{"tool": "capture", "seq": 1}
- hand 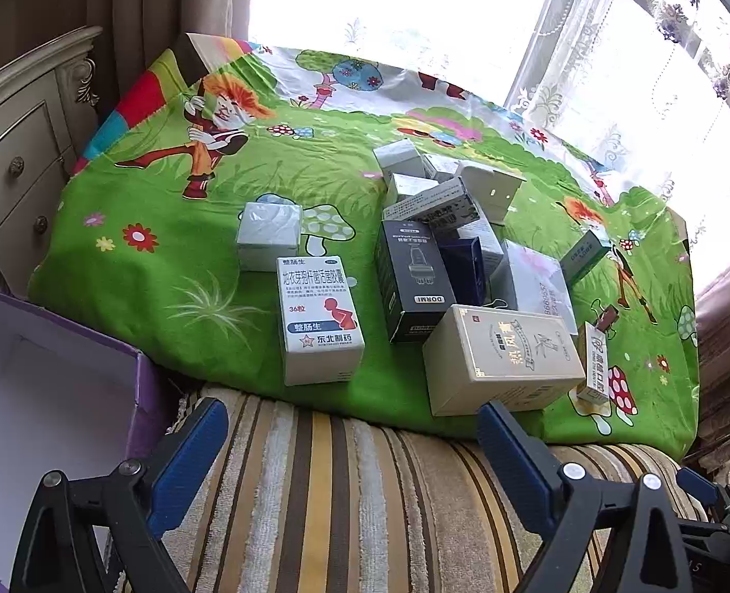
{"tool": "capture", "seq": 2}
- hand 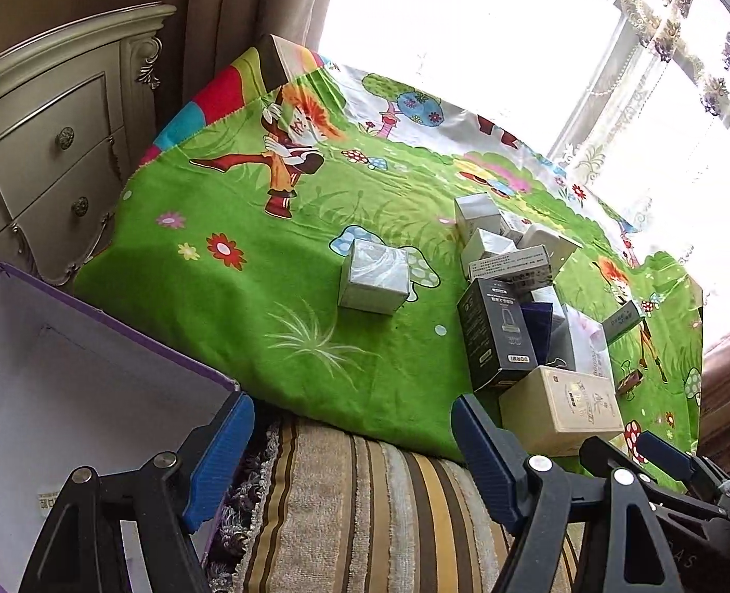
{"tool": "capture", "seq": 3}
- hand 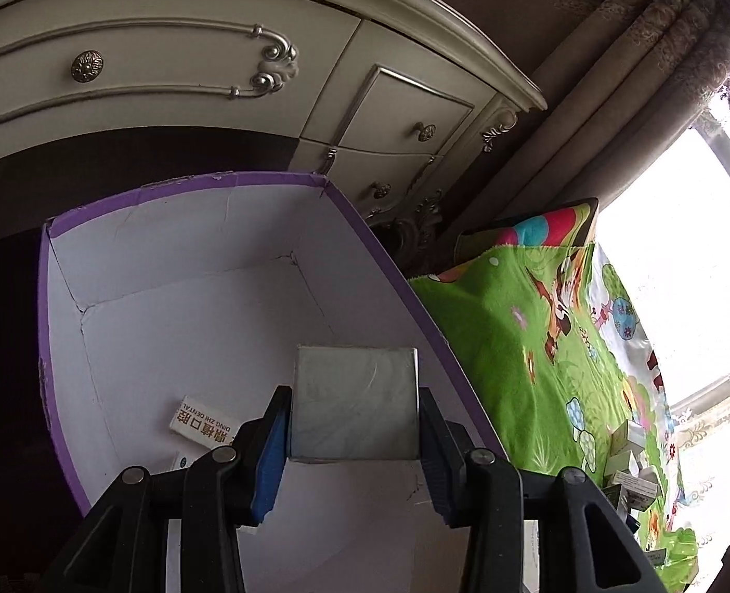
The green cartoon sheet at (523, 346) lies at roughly 0.249 meters from the camera.
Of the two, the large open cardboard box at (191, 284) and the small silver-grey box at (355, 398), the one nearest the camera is the small silver-grey box.
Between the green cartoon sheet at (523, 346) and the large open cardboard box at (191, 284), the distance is 0.306 meters.
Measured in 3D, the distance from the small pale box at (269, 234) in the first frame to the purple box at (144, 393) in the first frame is 0.132 meters.
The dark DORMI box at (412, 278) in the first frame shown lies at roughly 0.204 meters from the camera.
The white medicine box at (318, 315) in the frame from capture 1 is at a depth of 0.165 meters.
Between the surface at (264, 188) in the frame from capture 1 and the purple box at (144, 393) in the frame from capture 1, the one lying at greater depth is the surface at (264, 188) in the frame from capture 1.
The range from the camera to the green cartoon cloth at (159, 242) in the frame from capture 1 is 0.221 meters.
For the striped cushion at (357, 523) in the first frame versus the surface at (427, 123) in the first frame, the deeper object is the surface at (427, 123) in the first frame.
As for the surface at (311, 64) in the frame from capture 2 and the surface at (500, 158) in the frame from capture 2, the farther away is the surface at (500, 158) in the frame from capture 2.
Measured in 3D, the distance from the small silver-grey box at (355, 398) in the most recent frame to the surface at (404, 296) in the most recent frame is 0.152 meters.
